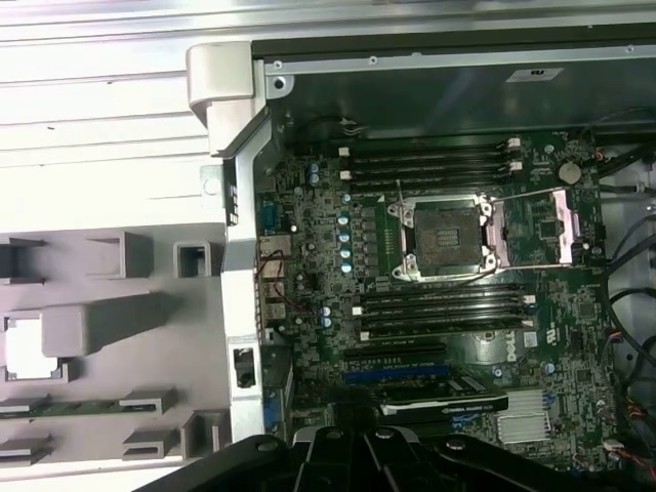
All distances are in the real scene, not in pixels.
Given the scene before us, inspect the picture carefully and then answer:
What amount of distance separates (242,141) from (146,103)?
21.6 centimetres

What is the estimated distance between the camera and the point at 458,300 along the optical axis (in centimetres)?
35.6

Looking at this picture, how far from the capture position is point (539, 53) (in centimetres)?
21.4

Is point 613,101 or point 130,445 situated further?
point 130,445

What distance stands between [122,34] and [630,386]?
1.877 feet

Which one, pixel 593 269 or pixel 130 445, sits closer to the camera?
pixel 130 445

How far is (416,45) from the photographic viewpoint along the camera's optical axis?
211 mm

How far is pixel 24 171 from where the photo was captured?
37.2cm

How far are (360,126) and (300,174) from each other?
67mm

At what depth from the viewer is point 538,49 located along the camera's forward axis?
21.4 cm

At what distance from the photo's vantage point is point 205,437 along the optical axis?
349 millimetres

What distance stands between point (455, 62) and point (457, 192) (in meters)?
0.16

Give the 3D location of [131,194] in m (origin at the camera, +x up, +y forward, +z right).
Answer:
(0.053, 0.374, -0.182)

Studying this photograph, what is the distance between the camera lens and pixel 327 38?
0.688ft

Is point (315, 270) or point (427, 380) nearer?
point (427, 380)

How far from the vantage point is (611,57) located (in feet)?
0.71

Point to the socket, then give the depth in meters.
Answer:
(444,237), 0.358 meters

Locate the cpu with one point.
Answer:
(22, 347)

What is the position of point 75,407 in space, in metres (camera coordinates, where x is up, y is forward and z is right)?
(-0.136, 0.349, -0.220)
